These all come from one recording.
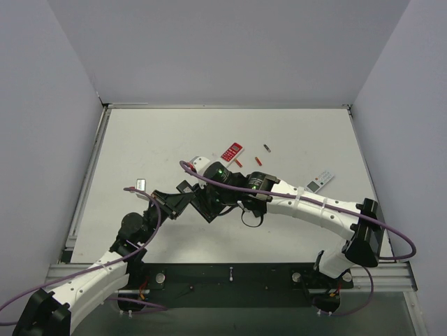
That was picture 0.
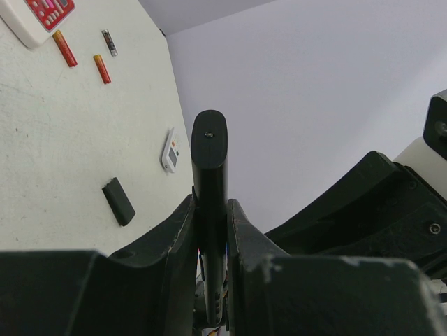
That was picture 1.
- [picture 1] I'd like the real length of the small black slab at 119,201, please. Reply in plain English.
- The longest visible dimension of the small black slab at 119,201 is 2.4 in.
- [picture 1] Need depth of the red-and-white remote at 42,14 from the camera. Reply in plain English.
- Seen from the camera, the red-and-white remote at 42,14 lies at a depth of 11.7 in.
